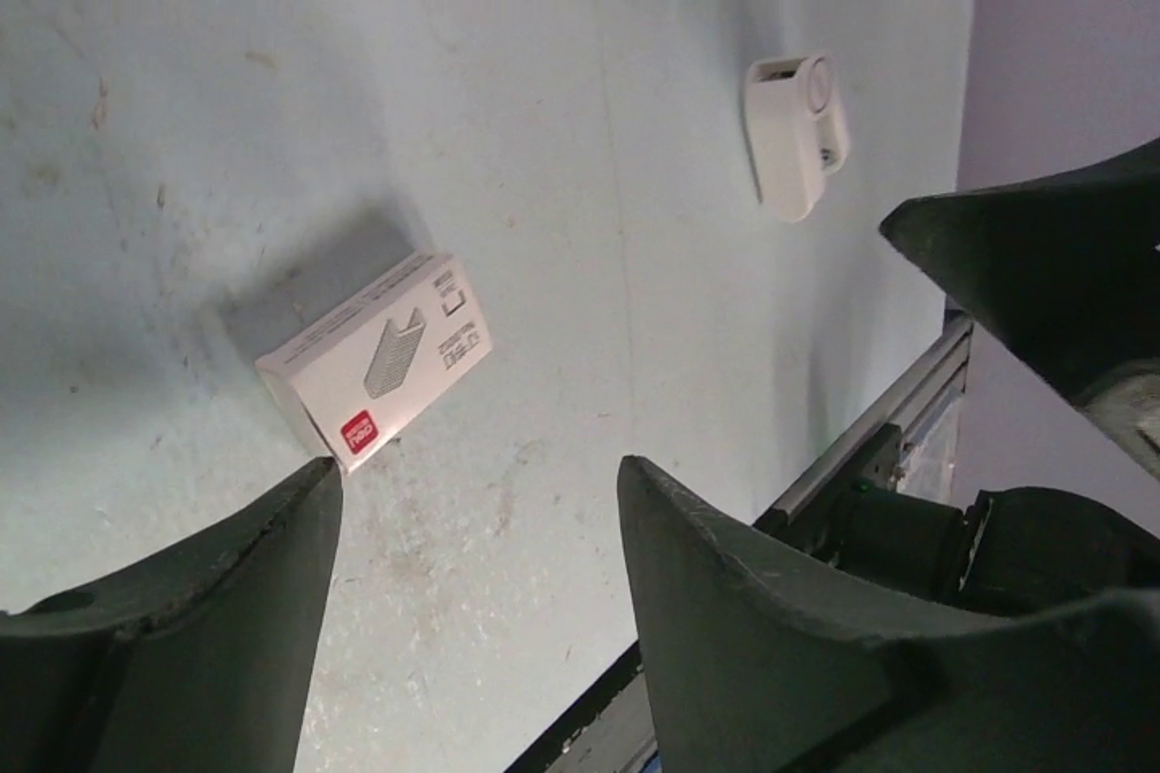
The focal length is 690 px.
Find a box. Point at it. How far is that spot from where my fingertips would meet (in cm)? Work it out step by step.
Where the fingertips would meet: at (478, 470), depth: about 14.9 cm
Box: at (377, 358), depth: about 16.3 cm
Forward = object depth - fingertip depth = 16.3 - 14.9 = 1.4 cm
Right of the fingertips: about -2.4 cm
Down from the fingertips: about -2.5 cm
Straight-line distance = sqrt(forward^2 + right^2 + down^2) = sqrt(1.4^2 + (-2.4)^2 + (-2.5)^2) = 3.7 cm
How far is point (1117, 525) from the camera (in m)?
0.34
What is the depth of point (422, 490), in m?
0.20
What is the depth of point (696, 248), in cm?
28.5
